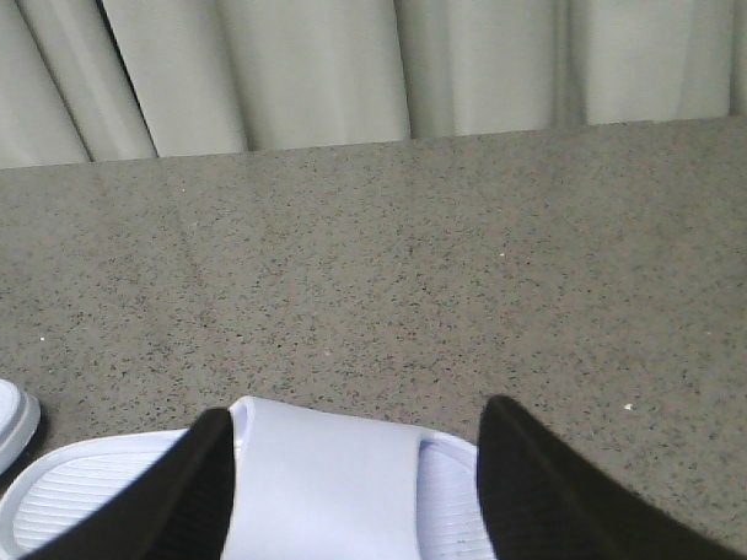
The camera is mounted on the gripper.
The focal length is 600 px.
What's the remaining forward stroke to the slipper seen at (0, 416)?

That'd be 18.4 centimetres.

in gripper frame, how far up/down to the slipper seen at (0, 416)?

Move 11.2 centimetres down.

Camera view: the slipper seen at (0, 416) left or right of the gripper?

Easy: left.

